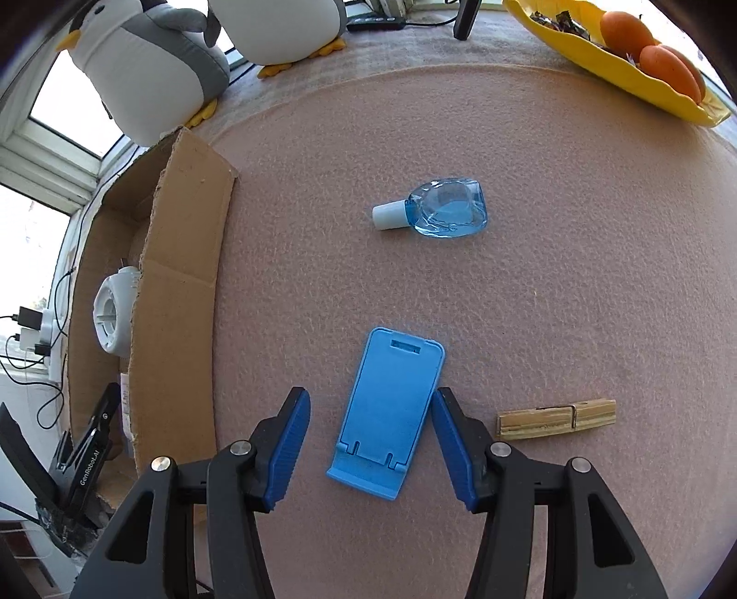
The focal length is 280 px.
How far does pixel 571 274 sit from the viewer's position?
112 mm

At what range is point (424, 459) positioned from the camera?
119mm

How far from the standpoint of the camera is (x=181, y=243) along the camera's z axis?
0.13m

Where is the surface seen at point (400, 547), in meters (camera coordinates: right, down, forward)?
(0.016, 0.119, 0.113)

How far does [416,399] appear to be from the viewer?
0.12m

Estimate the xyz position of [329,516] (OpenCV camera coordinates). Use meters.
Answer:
(-0.022, 0.106, 0.125)

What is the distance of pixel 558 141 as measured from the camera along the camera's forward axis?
4.79 inches

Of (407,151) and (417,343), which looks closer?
(417,343)

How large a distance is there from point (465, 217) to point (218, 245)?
0.15 meters

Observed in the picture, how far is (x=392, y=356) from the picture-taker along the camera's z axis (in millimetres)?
125

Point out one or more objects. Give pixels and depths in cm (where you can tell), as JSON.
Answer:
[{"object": "wooden clothespin", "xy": [555, 419], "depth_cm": 9.5}, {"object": "blue phone stand", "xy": [392, 406], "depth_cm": 12.1}, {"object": "cardboard box", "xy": [184, 257], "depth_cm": 13.4}, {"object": "blue bottle", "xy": [438, 210], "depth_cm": 12.2}, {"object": "yellow fruit dish", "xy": [621, 50]}]

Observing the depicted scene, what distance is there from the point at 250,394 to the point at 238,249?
0.09 m

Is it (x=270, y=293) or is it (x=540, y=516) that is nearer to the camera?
(x=540, y=516)

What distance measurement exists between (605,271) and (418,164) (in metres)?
0.12

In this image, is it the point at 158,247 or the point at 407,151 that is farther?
the point at 407,151

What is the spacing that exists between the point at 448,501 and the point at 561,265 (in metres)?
0.13

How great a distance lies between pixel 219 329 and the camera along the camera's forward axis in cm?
16.3

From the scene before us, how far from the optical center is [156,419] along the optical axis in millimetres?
106
